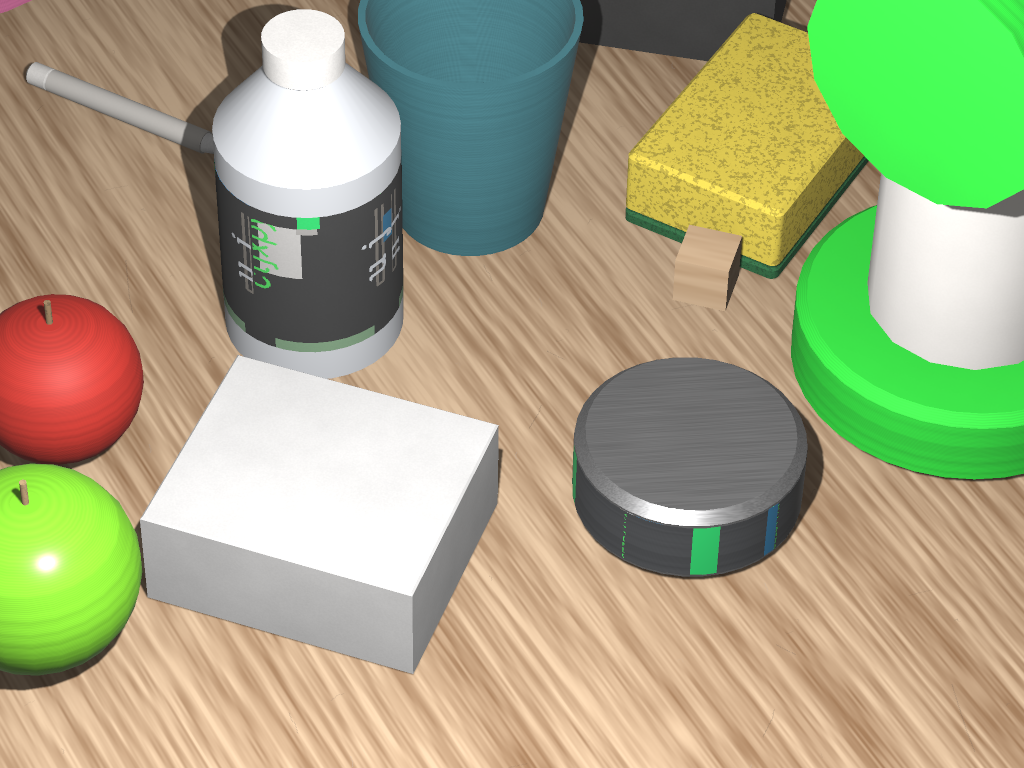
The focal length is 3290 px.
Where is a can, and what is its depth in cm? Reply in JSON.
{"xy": [688, 466], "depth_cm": 118.3}
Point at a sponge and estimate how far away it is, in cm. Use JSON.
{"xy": [745, 150], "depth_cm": 130.2}
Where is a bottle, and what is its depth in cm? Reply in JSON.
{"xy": [310, 205], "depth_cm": 119.6}
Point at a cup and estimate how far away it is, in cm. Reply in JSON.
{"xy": [474, 129], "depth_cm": 125.0}
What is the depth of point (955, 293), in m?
1.195
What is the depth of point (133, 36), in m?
1.403
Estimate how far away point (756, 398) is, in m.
1.208
